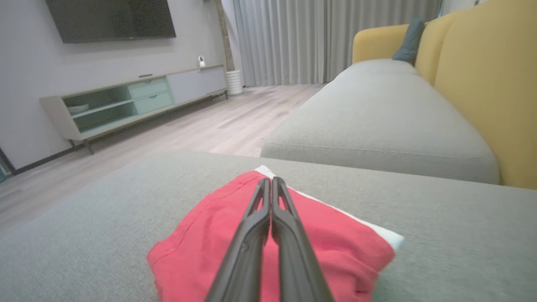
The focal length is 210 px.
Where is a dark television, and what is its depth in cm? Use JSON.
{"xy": [110, 19], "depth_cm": 188.2}
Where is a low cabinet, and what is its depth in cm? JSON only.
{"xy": [139, 101], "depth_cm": 198.5}
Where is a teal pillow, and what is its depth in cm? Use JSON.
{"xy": [406, 40], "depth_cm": 179.9}
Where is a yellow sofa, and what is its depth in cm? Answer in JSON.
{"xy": [487, 84], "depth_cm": 53.3}
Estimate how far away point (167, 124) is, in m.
2.23
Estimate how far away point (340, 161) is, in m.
0.50
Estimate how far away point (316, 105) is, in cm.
75.0
